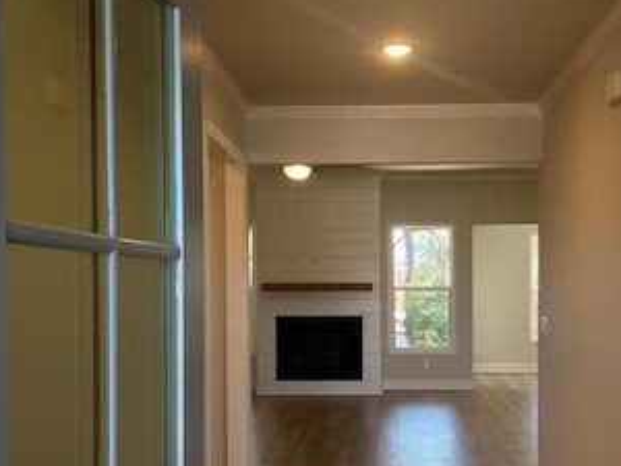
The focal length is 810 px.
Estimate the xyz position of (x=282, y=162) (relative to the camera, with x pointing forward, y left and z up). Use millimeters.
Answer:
(5346, 174, 443)

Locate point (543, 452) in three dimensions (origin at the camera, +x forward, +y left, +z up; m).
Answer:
(4.90, -1.46, -1.37)

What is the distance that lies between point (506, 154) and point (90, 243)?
4.54 meters

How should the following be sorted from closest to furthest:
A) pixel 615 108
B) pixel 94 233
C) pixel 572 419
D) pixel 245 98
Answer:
1. pixel 94 233
2. pixel 615 108
3. pixel 572 419
4. pixel 245 98

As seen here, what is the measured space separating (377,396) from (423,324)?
1.25 metres

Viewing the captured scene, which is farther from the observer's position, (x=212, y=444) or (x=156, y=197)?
(x=212, y=444)

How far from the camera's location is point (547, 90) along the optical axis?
4.79 m

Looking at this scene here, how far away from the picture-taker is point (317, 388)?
31.0 ft

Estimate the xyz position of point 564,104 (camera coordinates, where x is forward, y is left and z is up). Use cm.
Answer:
(450, -140, 70)

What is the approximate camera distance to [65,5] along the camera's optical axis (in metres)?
1.09

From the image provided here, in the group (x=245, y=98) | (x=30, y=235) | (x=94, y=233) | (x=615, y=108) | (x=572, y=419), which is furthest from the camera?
(x=245, y=98)

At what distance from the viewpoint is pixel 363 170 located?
30.5ft

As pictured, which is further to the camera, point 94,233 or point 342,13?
point 342,13

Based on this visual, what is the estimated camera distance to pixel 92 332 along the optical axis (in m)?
1.08

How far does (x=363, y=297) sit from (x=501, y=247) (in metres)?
3.34

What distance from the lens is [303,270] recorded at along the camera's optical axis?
9.55 m

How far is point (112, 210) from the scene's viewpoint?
1122 mm

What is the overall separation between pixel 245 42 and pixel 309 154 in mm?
1455

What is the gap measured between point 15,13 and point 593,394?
3369mm

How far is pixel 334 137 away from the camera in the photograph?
5340mm

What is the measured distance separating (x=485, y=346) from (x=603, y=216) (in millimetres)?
8347

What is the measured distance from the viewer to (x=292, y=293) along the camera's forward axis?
9.54m
